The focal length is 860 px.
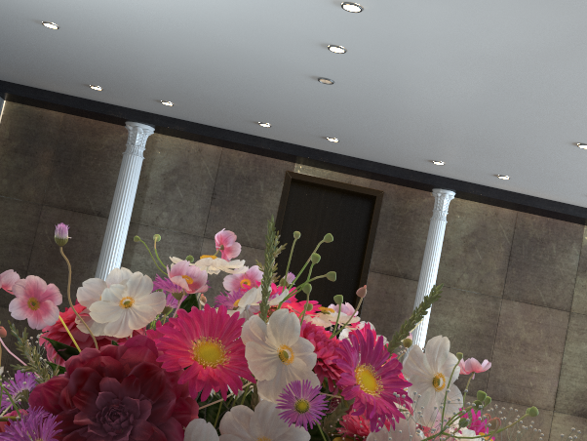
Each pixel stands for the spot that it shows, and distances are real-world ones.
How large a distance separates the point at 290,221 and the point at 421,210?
1320 millimetres

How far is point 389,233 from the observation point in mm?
8493

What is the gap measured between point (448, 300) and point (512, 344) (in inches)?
31.1

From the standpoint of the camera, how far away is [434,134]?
659 centimetres

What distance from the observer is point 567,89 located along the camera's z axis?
4892 millimetres

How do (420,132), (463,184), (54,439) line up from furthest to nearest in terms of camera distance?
1. (463,184)
2. (420,132)
3. (54,439)

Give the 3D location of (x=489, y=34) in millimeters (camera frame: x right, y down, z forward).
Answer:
(991, -937, 4329)

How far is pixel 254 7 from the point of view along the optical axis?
469 centimetres

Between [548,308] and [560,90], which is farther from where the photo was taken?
[548,308]

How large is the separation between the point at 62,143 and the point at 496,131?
4293mm

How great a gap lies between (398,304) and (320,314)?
7.80 m

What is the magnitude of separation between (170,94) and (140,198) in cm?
156

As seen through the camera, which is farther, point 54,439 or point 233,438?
point 233,438

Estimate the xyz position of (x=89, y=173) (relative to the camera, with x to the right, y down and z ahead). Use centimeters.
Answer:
(-193, -45, 839)

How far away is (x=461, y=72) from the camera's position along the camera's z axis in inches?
197

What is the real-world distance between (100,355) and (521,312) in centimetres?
830

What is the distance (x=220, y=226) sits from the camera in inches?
331

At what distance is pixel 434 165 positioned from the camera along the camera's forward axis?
7.73 meters

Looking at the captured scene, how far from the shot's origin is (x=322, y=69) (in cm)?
556

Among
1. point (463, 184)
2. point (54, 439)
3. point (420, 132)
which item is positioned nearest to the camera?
point (54, 439)

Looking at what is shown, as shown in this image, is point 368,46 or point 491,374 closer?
point 368,46

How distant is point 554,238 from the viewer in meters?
8.58

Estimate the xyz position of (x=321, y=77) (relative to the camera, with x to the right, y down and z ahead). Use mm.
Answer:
(186, -941, 5736)
